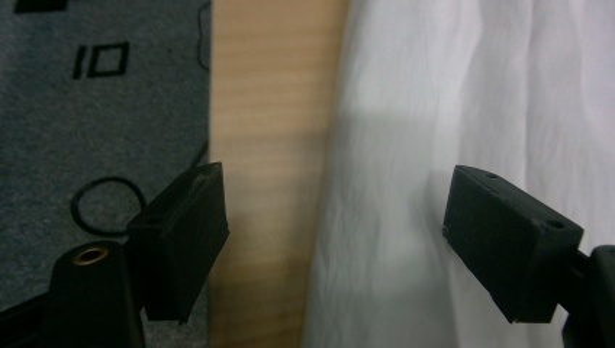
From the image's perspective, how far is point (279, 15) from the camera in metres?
0.15

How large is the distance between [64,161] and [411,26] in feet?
2.91

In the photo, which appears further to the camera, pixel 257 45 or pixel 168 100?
pixel 168 100

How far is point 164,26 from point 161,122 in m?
0.34

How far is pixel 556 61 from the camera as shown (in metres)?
0.15

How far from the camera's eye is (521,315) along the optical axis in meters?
0.07

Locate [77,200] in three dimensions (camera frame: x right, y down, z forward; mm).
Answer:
(-529, 61, 718)

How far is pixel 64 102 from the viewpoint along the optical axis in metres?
0.82

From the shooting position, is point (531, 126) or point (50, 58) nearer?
point (531, 126)

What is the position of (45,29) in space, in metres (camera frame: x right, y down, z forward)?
(-0.772, -0.427, 0.922)

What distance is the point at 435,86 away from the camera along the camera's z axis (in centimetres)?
13.2

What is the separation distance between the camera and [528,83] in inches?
5.73

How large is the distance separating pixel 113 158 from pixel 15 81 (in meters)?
0.39

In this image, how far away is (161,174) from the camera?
29.29 inches

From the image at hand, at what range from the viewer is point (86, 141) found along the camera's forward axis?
2.557 ft

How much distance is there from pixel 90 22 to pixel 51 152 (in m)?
0.44

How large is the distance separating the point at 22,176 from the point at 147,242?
935mm

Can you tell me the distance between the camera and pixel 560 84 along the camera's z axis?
0.14m

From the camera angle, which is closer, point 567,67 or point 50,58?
point 567,67

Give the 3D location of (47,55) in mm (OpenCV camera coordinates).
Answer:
(-736, -335, 883)

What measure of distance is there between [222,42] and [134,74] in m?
0.86
